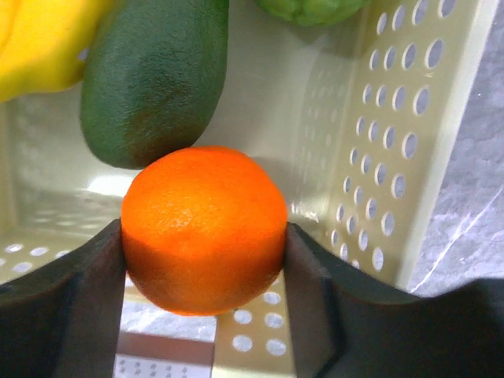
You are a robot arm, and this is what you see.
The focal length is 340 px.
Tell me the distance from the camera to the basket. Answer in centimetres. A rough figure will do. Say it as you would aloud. fourteen centimetres
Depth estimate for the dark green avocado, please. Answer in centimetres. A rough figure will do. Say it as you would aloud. thirteen centimetres
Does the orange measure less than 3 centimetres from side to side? no
